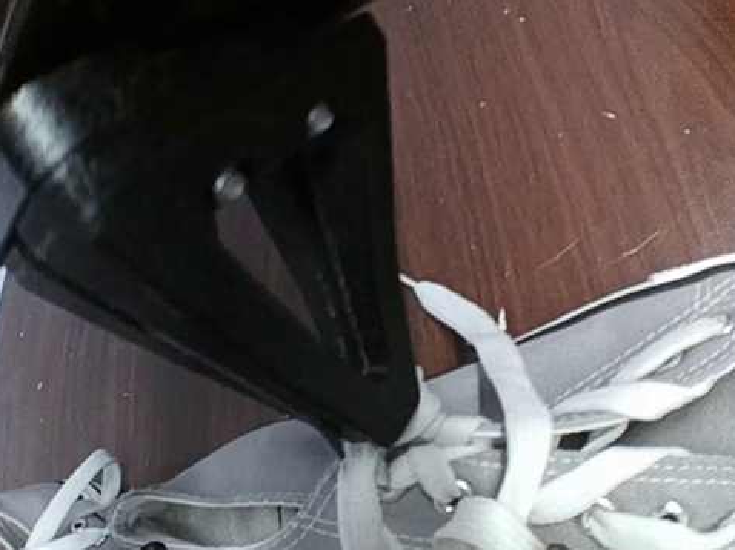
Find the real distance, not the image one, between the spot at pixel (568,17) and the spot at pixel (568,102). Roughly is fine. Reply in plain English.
I'd say 2 in.
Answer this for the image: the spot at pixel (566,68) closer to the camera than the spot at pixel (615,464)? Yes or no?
no
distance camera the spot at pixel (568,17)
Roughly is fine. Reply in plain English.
Estimated at 8 in.
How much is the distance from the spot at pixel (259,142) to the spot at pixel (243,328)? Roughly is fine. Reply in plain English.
roughly 1 in
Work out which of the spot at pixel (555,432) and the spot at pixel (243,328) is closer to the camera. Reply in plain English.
Pretty sure it's the spot at pixel (243,328).
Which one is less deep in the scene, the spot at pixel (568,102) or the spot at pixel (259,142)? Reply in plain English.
The nearer one is the spot at pixel (259,142).
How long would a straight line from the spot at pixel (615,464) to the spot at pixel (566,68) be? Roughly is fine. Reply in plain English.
Looks like 7 in.
